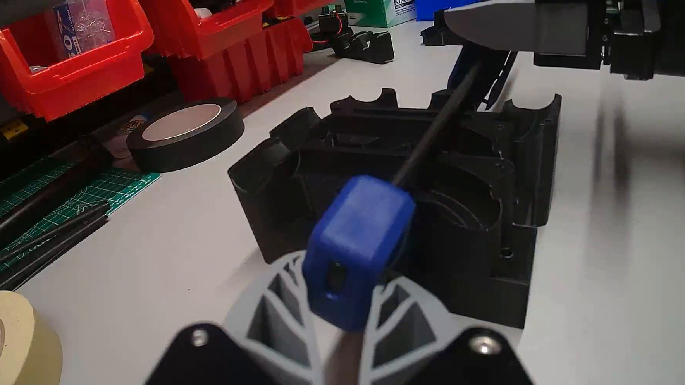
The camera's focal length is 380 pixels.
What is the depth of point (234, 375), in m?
0.07
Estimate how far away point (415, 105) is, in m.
0.34
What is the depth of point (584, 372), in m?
0.12
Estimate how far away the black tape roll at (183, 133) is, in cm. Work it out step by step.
Physical size ~ 10.4 cm
Edges: (131, 154), (241, 117)
Apparent size = sqrt((241 - 131)**2 + (154 - 117)**2) = 116 px
Distance = focal length * physical size / apparent size = 380 * 10.4 / 116 = 34.1 cm
